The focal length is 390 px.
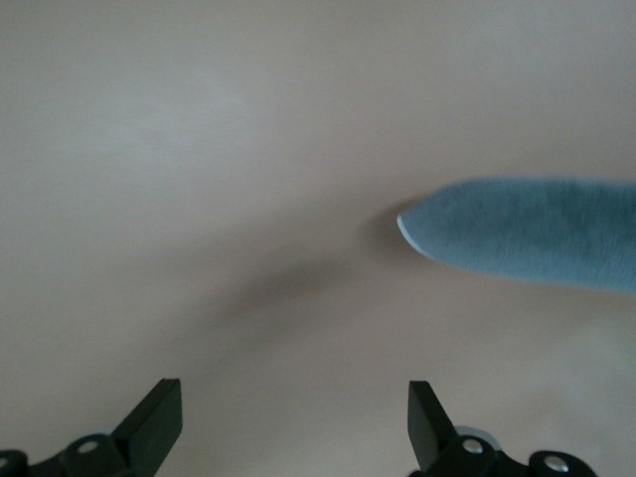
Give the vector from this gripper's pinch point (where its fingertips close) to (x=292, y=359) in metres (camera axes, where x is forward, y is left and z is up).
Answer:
(0.325, 0.026, -0.086)

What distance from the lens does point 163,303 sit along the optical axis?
17.20 inches

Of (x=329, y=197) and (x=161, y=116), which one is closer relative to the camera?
(x=161, y=116)

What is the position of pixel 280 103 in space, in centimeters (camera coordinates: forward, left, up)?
(43.0, 4.5, 15.5)

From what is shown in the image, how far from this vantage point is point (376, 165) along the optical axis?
0.471 m

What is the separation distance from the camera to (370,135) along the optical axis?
1.516 ft

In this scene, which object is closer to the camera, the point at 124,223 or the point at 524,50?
the point at 124,223

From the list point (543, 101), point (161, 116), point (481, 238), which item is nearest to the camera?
point (481, 238)

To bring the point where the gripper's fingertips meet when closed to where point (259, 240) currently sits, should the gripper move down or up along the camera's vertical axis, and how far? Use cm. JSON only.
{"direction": "up", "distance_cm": 6.4}

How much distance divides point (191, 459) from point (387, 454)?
0.886 ft

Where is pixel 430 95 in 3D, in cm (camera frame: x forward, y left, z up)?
(46.9, -13.4, 18.0)

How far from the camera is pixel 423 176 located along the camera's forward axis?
489 millimetres

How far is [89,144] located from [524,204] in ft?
1.412

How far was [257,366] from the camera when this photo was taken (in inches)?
18.86

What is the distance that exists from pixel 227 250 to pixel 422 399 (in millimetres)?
347

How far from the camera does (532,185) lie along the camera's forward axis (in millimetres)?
363

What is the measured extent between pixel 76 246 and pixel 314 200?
26.3 cm

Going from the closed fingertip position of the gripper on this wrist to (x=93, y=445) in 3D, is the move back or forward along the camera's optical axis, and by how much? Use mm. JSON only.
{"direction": "back", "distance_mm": 61}

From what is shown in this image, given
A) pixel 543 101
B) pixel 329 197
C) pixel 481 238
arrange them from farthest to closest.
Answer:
1. pixel 543 101
2. pixel 329 197
3. pixel 481 238

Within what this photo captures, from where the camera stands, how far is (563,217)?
339 millimetres

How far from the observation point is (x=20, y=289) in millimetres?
398

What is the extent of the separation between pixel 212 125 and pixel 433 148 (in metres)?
0.269

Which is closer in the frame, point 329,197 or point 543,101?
point 329,197

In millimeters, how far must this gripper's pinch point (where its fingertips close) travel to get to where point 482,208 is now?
280

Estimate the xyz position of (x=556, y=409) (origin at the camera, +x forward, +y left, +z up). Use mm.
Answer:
(619, -381, -271)

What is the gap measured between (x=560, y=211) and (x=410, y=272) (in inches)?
8.06

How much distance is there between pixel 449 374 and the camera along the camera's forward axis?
554mm
